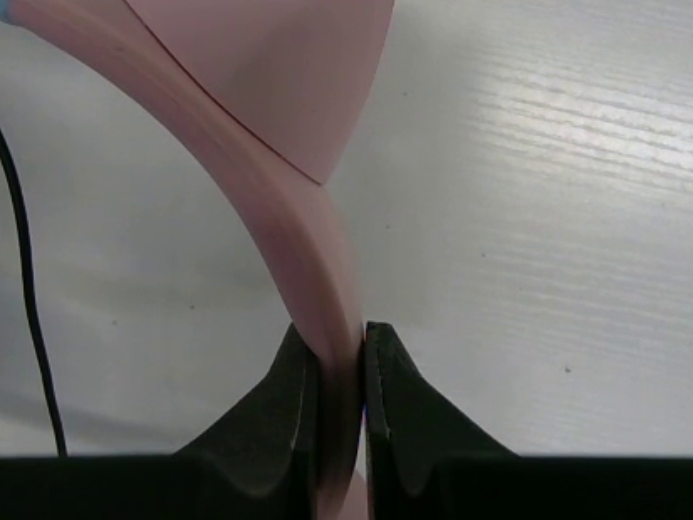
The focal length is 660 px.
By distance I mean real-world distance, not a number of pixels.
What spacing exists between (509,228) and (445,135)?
0.043 meters

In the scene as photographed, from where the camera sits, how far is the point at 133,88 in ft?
0.323

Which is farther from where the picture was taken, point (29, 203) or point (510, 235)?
point (29, 203)

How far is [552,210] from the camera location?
0.248m

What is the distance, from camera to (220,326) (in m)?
0.278

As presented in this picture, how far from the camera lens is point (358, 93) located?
0.400 feet

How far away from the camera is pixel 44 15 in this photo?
0.311ft

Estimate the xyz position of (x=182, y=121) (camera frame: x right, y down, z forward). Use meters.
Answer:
(-0.025, -0.021, 0.100)

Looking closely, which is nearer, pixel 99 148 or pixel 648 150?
pixel 648 150

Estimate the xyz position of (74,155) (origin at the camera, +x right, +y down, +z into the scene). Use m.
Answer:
(-0.111, -0.043, 0.270)

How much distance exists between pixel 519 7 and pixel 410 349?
0.449ft

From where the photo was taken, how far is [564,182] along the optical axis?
0.802 ft

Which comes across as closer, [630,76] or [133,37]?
[133,37]

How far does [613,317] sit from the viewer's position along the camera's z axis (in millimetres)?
254

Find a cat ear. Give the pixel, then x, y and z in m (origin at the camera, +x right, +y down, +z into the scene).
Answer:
[279, 15], at (-0.011, -0.039, 0.104)

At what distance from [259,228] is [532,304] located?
174mm

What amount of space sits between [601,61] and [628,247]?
0.070m

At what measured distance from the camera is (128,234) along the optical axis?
0.275m
